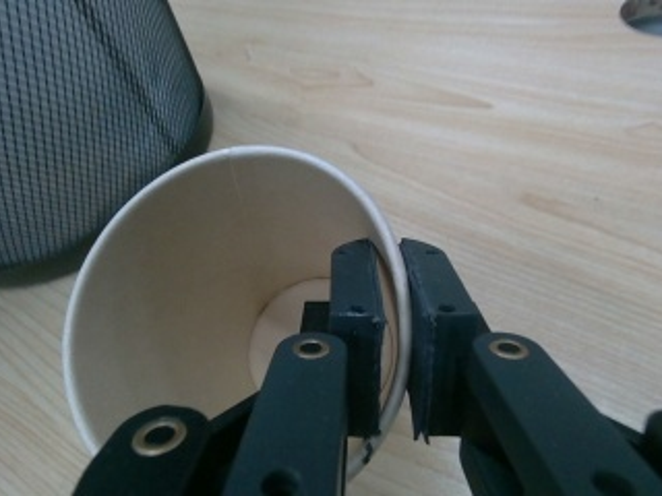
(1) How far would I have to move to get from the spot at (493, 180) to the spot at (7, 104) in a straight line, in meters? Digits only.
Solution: 0.207
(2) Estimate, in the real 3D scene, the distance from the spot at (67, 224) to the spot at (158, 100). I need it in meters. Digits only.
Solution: 0.077
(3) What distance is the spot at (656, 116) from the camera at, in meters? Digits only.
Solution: 0.208
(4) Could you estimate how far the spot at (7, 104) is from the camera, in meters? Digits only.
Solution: 0.179
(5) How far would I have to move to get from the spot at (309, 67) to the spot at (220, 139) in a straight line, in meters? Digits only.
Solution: 0.079
